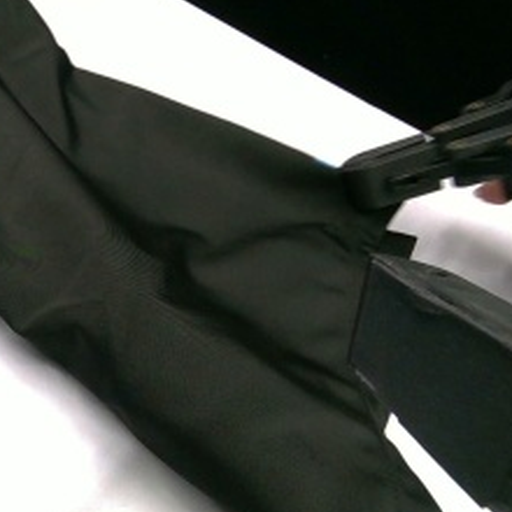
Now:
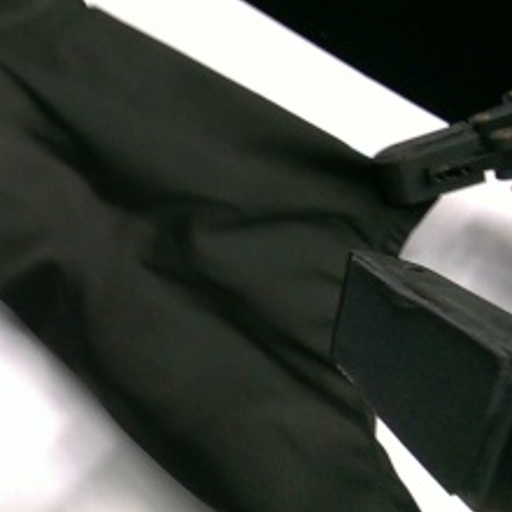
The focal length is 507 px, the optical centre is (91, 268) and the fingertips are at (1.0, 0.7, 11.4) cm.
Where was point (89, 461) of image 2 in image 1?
[106, 471]
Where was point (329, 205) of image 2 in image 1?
[306, 217]
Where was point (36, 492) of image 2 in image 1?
[48, 503]
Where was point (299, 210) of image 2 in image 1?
[280, 223]
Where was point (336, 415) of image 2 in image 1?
[347, 420]
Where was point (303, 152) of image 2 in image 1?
[277, 169]
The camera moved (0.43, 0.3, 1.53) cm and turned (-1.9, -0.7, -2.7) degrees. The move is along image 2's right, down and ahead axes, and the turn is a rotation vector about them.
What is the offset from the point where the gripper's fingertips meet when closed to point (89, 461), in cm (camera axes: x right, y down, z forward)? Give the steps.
Match in image 1: (106, 471)
Lens distortion: small
With the camera's turn undone = (106, 471) rotated by (1.9, 0.7, 2.7) degrees = (103, 452)
Shift in x = 103 − 89 = 14 px
Pixels from centre = 103 − 91 = 12 px
Depth = (focal length × move right − pixels from centre × move ahead) ÷ shift = (507 × 0.43 − 12 × 1.53) ÷ 14 = (218.01 − 18.36) ÷ 14 = 199.65 ÷ 14 = 14.3 cm
Right of the camera = (x − centre x) × depth ÷ focal length = (89 − 91) × 14.3 ÷ 507 = -0.1 cm
Down from the camera = (y − centre y) × depth ÷ focal length = (461 − 268) × 14.3 ÷ 507 = 5.4 cm
Offset = (right, down, depth) − fingertips = (-0.1, 5.4, 14.3) − (1.0, 0.7, 11.4) = (-1.1, 4.7, 2.9) cm
Between the fingers? no
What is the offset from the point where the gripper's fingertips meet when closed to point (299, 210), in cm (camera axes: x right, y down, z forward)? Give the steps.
Match in image 1: (280, 223)
Lens distortion: small
With the camera's turn undone = (280, 223) rotated by (1.9, 0.7, 2.7) degrees = (290, 215)
Shift in x = 290 − 299 = -9 px, too small to triangulate
Depth ≈ 24.2 cm
Right of the camera = (x − centre x) × depth ÷ focal length = (299 − 91) × 24.2 ÷ 507 = 9.9 cm
Down from the camera = (y − centre y) × depth ÷ focal length = (210 − 268) × 24.2 ÷ 507 = -2.8 cm
Offset = (right, down, depth) − fingertips = (9.9, -2.8, 24.2) − (1.0, 0.7, 11.4) = (8.9, -3.5, 12.8) cm
Between the fingers? no
